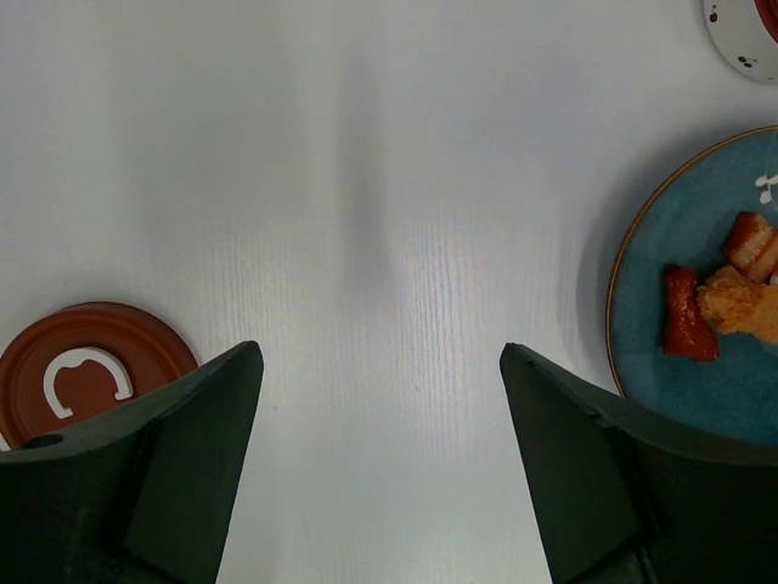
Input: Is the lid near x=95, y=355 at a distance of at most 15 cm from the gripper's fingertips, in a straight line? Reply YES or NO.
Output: NO
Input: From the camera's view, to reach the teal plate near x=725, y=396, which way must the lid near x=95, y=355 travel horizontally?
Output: right
